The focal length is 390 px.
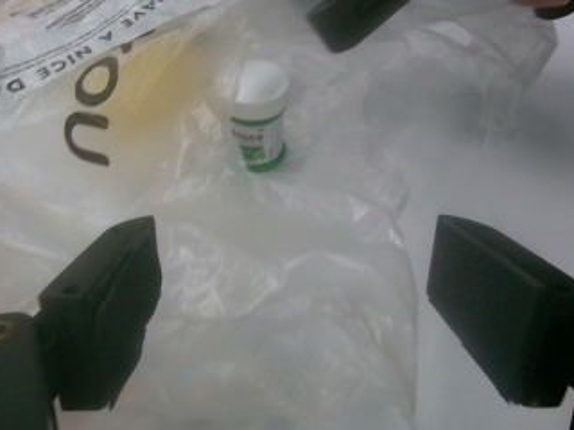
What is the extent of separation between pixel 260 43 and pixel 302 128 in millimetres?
107

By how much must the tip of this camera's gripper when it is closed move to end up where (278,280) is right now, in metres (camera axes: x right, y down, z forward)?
(-0.005, 0.026, 0.088)

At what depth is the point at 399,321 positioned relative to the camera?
192 millimetres

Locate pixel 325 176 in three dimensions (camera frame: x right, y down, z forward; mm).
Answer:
(24, -24, 247)

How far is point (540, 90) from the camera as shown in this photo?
31.2 cm

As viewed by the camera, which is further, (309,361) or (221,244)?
(221,244)

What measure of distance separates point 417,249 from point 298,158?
9.2cm

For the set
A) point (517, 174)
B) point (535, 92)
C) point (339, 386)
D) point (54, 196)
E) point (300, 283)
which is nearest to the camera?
point (339, 386)

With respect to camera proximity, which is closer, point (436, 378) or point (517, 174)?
point (436, 378)

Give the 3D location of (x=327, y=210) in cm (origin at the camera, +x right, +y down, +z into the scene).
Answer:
(2.3, -0.3, 23.0)

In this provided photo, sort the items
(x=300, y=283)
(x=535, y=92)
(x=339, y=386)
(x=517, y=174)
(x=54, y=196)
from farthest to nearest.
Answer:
(x=535, y=92) > (x=517, y=174) > (x=54, y=196) > (x=300, y=283) > (x=339, y=386)

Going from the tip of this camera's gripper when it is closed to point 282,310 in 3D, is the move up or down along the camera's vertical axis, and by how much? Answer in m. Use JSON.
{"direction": "down", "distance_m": 0.040}

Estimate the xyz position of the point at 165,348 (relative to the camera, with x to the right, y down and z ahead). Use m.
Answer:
(-0.056, 0.062, 0.177)

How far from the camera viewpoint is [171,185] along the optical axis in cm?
23.5

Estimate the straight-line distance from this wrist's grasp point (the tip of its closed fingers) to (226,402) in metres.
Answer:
0.09

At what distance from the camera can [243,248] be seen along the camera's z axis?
21.2 centimetres

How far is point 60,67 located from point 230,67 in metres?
0.14

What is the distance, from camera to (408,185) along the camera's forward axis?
245 mm

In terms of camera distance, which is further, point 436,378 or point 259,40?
point 259,40

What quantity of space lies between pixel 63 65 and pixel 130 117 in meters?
0.09

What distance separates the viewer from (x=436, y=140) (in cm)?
27.1

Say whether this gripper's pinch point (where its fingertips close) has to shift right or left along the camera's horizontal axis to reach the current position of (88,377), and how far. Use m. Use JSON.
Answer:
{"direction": "left", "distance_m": 0.032}

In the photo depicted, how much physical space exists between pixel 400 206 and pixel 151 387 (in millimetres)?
165

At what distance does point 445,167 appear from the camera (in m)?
0.26

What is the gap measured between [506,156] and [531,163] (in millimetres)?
15

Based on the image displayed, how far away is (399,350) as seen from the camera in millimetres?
184

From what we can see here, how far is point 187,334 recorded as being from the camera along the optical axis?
181mm
